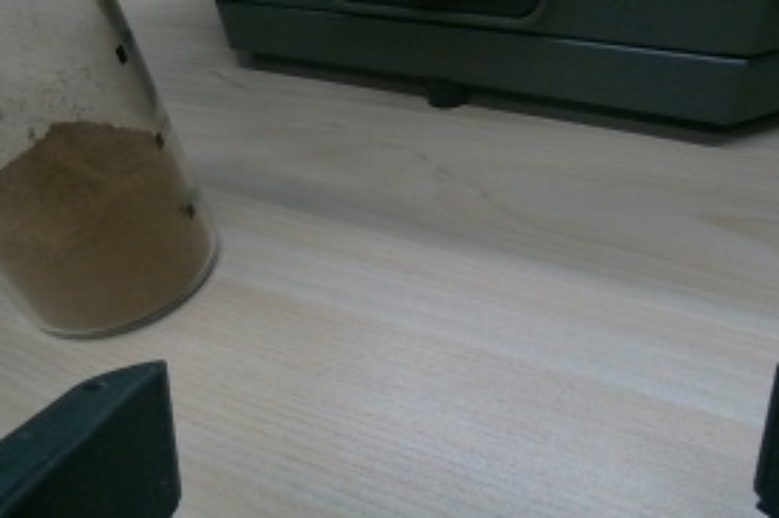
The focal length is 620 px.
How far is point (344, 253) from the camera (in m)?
0.24
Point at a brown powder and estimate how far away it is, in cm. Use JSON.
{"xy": [94, 242], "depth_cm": 19.9}
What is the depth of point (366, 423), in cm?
18.6
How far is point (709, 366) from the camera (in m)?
0.19
